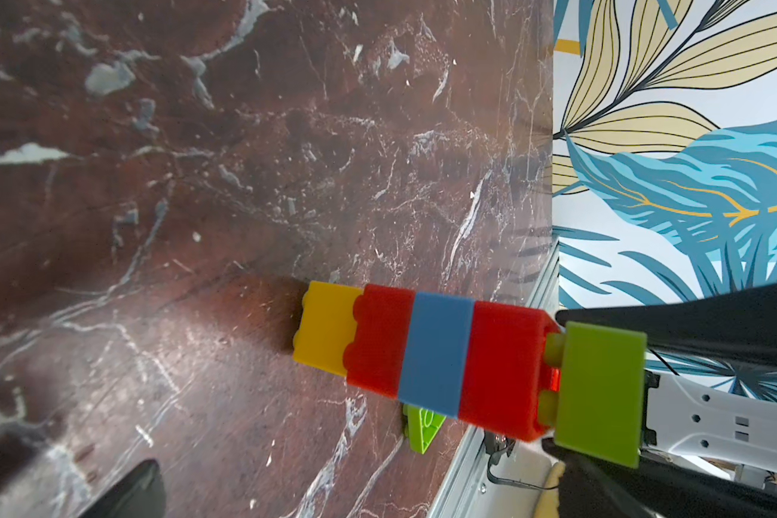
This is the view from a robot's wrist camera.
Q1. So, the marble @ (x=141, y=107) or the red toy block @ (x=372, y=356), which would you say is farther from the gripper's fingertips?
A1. marble

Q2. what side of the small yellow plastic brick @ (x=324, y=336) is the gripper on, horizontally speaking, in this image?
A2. right

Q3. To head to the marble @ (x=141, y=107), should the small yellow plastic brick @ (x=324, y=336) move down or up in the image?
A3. up

